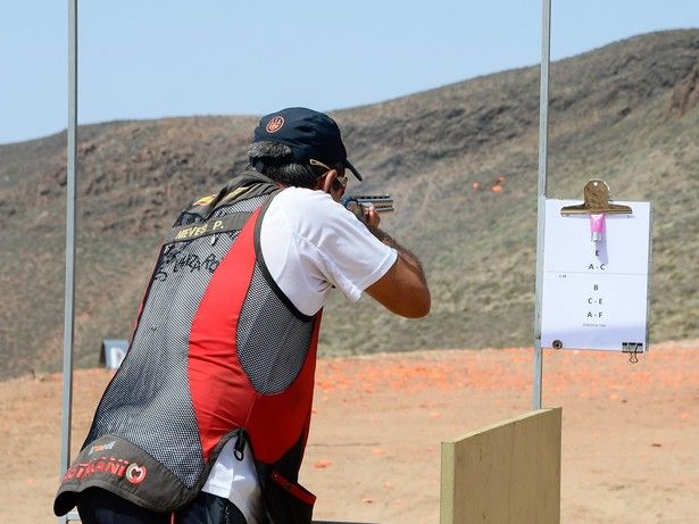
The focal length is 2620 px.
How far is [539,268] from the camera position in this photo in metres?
9.04

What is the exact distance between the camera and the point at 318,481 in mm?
16189

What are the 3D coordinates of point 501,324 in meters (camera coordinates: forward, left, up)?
(56.79, -3.31, -1.36)

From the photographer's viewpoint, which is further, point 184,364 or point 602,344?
point 602,344

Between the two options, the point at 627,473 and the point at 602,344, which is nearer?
the point at 602,344

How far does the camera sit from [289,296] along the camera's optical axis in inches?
184

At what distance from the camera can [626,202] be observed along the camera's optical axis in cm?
866

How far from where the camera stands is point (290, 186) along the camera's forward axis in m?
4.98

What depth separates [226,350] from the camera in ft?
15.0

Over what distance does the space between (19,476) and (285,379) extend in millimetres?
13165

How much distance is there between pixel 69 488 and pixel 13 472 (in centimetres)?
1369

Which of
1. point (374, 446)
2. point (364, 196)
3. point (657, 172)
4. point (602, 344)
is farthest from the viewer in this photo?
point (657, 172)

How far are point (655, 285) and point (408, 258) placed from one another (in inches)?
1951

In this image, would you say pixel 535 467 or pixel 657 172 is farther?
pixel 657 172

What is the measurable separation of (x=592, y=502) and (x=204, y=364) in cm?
989

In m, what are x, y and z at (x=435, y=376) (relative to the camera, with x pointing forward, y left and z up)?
(28.65, -0.95, -1.26)

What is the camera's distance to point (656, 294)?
53052 mm

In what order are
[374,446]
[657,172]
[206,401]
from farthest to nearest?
[657,172] > [374,446] > [206,401]

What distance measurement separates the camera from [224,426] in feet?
15.0

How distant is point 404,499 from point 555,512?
741cm

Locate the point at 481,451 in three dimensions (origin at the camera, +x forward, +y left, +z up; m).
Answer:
(5.78, -0.29, -0.42)

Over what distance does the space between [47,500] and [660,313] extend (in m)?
36.1

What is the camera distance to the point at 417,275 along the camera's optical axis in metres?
4.94
